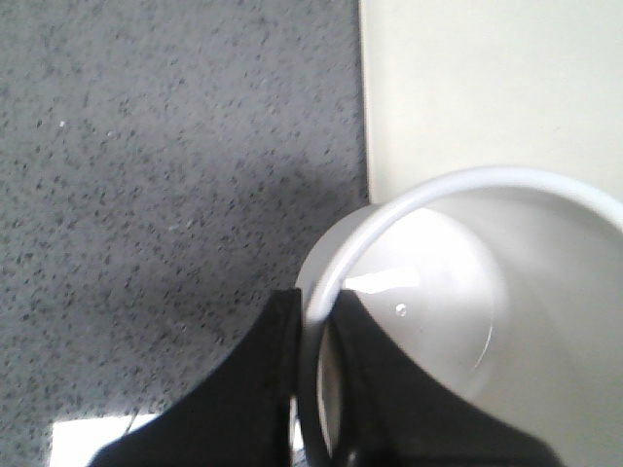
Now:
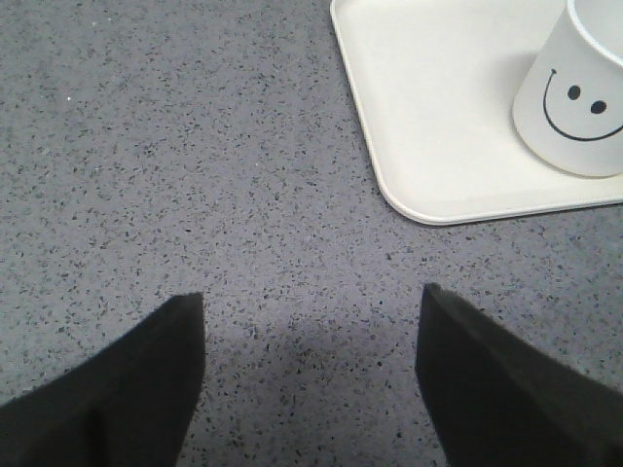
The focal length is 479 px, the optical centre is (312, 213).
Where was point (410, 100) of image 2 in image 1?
[419, 89]
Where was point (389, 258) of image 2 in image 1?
hidden
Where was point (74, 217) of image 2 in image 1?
[38, 188]
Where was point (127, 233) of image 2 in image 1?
[96, 215]
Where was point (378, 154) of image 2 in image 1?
[373, 153]
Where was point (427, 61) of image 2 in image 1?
[448, 39]
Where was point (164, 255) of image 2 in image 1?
[137, 244]
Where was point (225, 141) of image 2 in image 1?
[211, 113]
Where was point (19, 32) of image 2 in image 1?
out of view
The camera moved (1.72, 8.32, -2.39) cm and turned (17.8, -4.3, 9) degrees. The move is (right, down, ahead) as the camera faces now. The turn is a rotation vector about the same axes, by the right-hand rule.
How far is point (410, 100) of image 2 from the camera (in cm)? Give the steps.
Match in image 1: (419, 89)
Lens distortion: small
Corrected for the turn = (419, 89) rotated by (-17.8, 4.3, -9) degrees = (444, 221)
Disparity in y = 221 − 100 = 121 px
Pixels from centre = 221 − 213 = 8 px
Depth = (focal length × move down − pixels from centre × move ahead) / disparity = (479 × 8.32 − 8 × (-2.39)) / 121 = (3985.28 − (-19.12)) / 121 = 4004.4 / 121 = 33.1 cm
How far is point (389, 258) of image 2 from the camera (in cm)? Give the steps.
Match in image 1: hidden, so can't triangulate
Estimated depth ≈ 27.2 cm
